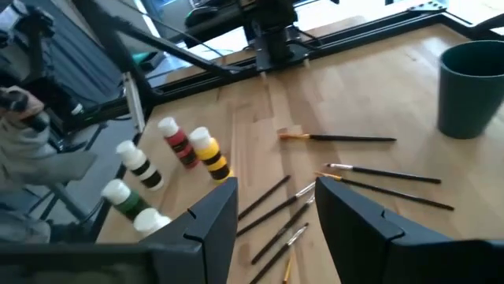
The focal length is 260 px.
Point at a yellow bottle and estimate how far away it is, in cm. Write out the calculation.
Position in the image: (203, 142)
Endpoints: (201, 159), (219, 150)
Size in the image = sqrt((219 - 201)^2 + (159 - 150)^2) = 20 px
Actual size: about 3.0 cm
Distance = focal length * actual size / size in the image = 260 * 3.0 / 20 = 39.0 cm
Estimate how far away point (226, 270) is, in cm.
7.9
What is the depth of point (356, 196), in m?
0.083
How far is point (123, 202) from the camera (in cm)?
33.7
